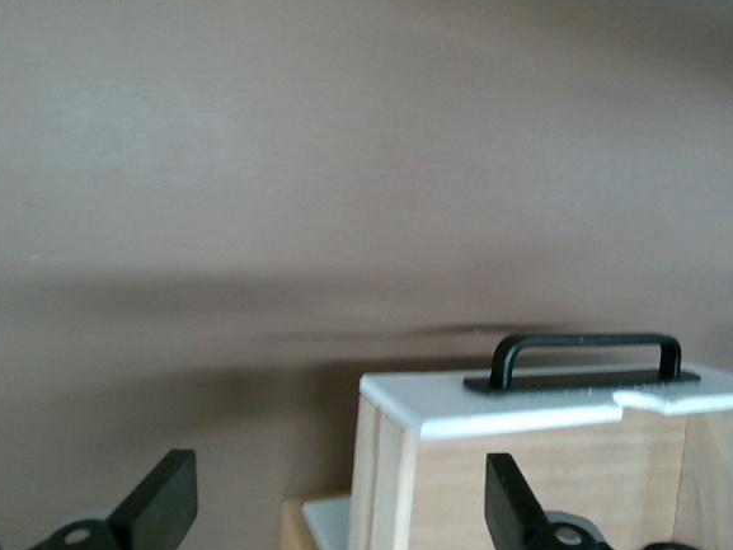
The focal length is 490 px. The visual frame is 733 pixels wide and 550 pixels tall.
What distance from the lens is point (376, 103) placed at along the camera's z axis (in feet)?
1.307

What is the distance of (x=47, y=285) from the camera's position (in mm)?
330

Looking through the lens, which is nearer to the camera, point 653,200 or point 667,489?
point 667,489

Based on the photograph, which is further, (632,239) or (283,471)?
(632,239)

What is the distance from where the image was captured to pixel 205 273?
1.206 feet

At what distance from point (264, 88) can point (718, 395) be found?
1.292ft

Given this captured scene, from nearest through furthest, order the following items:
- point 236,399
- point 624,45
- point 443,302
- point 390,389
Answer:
1. point 390,389
2. point 236,399
3. point 443,302
4. point 624,45

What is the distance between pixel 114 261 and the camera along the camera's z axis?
0.343 metres

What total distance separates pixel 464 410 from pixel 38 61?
1.101 ft

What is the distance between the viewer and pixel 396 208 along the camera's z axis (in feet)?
1.379

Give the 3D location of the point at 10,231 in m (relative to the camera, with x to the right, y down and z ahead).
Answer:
(-0.228, -0.028, 0.317)

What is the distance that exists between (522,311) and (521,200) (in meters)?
0.112

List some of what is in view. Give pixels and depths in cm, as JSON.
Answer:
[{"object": "drawer", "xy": [562, 462], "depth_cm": 38.7}]

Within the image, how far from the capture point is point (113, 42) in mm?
322

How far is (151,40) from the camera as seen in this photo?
33.0 cm

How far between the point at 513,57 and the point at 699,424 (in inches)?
14.31

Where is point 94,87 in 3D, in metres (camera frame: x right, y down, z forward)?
(-0.178, -0.123, 0.322)

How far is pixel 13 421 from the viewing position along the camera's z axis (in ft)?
1.096
